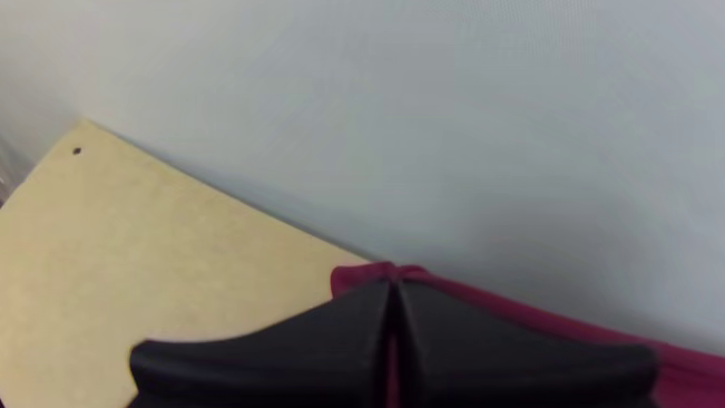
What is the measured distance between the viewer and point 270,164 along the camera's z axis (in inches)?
8.41

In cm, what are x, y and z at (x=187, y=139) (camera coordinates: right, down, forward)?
(-10.9, -3.9, 22.0)

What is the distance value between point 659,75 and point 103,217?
29.7 centimetres

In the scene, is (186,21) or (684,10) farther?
(186,21)

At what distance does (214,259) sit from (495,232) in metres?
0.155

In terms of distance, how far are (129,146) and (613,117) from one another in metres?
0.286

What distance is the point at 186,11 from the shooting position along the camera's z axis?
155 mm

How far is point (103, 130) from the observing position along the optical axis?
0.236 m

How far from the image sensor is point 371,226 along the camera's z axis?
0.226m

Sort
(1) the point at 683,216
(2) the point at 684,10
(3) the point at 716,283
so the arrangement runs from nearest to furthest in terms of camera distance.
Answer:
(2) the point at 684,10 → (1) the point at 683,216 → (3) the point at 716,283

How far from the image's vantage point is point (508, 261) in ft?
0.706

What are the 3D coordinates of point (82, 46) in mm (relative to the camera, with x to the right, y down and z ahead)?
(-187, -100, 188)

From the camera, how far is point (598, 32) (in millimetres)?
112

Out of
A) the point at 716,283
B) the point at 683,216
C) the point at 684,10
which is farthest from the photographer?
the point at 716,283

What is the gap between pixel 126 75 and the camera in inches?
7.70

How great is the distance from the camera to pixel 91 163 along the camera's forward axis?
0.218 m

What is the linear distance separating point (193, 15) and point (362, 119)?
98mm

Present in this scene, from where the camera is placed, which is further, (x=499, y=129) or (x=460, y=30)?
(x=499, y=129)

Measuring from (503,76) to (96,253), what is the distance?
0.756 ft

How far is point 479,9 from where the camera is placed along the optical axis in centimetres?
12.2

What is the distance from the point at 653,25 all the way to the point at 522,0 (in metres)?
0.053

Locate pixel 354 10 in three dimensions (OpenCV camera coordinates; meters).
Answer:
(-0.004, -0.075, 0.137)
